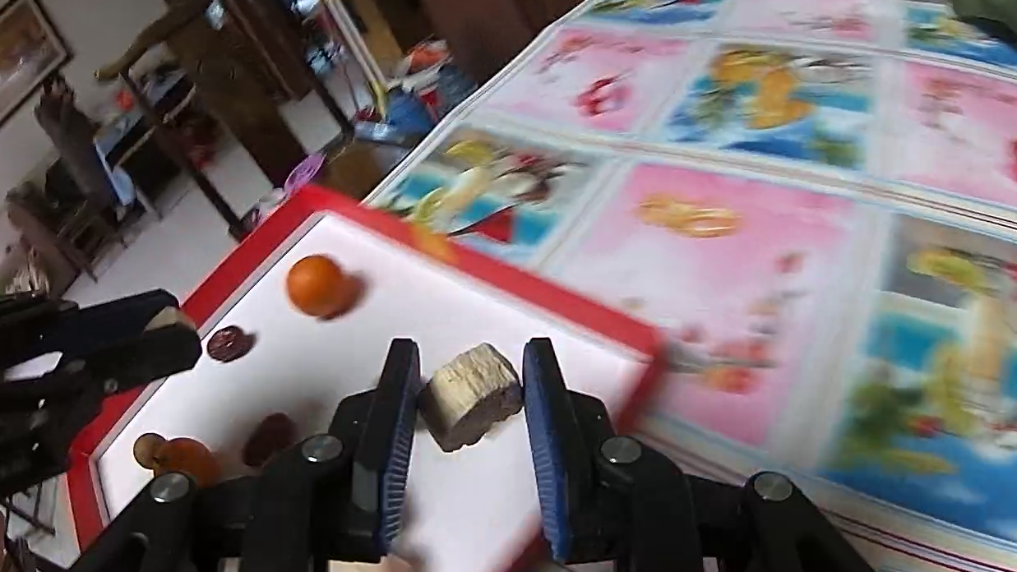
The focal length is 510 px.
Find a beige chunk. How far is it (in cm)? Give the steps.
Pixel: (474, 392)
Endpoints: (427, 426), (512, 368)
Apparent size = sqrt((512 - 427)^2 + (426 - 368)^2) = 103 px
Physical size ≈ 2.4 cm
Distance = focal length * physical size / apparent size = 510 * 2.4 / 103 = 11.9 cm
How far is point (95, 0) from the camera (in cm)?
343.8
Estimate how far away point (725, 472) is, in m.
0.139
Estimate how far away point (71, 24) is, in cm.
334.8
